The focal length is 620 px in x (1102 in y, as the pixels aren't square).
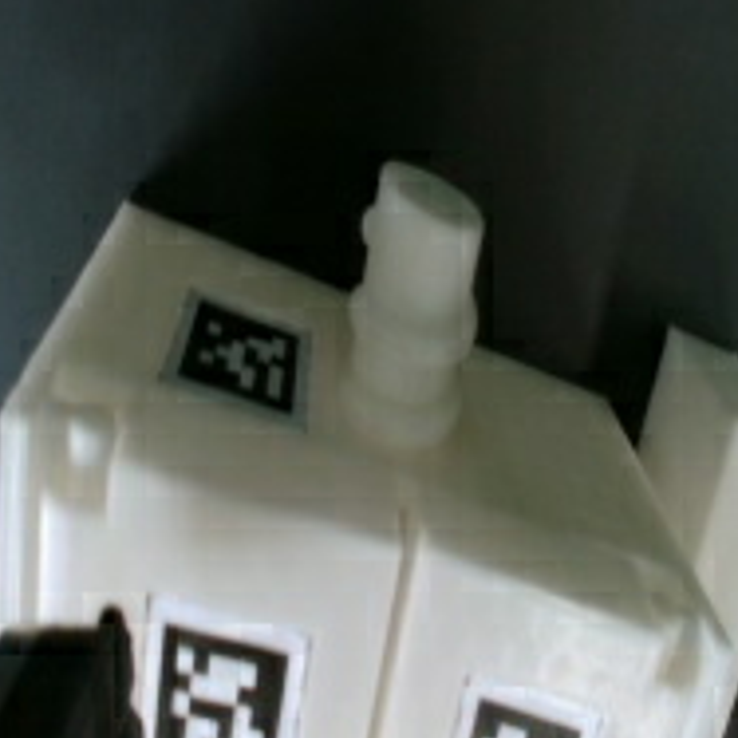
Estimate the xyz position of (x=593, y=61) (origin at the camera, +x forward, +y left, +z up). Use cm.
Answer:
(13.8, -5.1, 3.9)

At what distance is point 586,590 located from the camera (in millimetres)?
104

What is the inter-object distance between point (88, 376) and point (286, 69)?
57mm

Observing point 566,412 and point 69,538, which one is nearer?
point 69,538

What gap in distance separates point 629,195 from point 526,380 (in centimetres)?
3.5

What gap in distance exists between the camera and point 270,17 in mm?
132

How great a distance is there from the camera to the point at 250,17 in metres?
0.132

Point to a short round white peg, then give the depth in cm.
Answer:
[420,262], 10.7 cm

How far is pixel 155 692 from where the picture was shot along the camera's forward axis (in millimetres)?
103

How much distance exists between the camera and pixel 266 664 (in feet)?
0.338

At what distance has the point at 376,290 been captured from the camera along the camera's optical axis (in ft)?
0.366

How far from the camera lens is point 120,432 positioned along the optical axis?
96mm

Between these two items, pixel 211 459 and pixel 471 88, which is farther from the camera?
pixel 471 88

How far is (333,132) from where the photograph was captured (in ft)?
0.455

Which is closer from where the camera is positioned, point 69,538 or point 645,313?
point 69,538

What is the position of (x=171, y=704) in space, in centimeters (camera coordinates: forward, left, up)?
(10.4, 3.2, -3.0)

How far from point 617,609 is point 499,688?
0.021 metres

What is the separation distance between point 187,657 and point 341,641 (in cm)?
2.4
